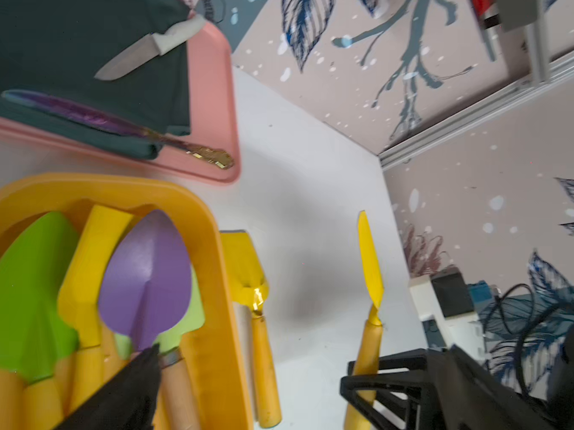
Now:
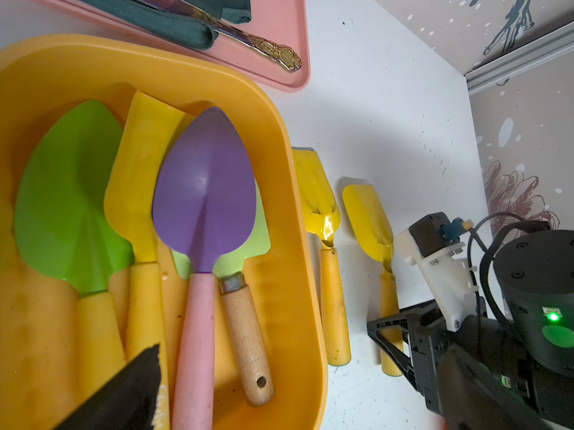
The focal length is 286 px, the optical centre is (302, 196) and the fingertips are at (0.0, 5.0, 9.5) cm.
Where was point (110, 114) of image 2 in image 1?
[67, 221]
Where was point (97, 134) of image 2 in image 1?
[56, 240]
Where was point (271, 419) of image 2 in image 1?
out of view
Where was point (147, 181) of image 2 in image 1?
[96, 275]
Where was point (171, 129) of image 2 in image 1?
[120, 230]
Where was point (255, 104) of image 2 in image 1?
[191, 205]
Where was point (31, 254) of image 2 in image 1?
out of view
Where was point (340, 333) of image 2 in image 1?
[270, 395]
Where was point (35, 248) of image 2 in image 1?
out of view
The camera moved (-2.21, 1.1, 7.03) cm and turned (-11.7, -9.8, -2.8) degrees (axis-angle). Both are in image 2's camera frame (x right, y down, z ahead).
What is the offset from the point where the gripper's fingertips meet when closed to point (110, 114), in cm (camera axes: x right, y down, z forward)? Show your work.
In image 1: (67, 221)
Lens distortion: small, but non-square pixels can throw off triangulation
Depth by eye: about 18.2 cm
Right of the camera: about -12.3 cm
Down from the camera: about -4.9 cm
From the fingertips = (right, down, depth) - fingertips = (-12.3, -4.9, 18.2) - (0.0, 5.0, 9.5) = (-12.3, -9.9, 8.7) cm
Between the fingers? no
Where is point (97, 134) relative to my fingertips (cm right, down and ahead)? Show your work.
In image 1: (56, 240)
Lens distortion: small, but non-square pixels can throw off triangulation
Depth by eye: about 17.6 cm
Right of the camera: about -12.7 cm
Down from the camera: about -3.6 cm
From the fingertips = (right, down, depth) - fingertips = (-12.7, -3.6, 17.6) - (0.0, 5.0, 9.5) = (-12.7, -8.6, 8.1) cm
Between the fingers? no
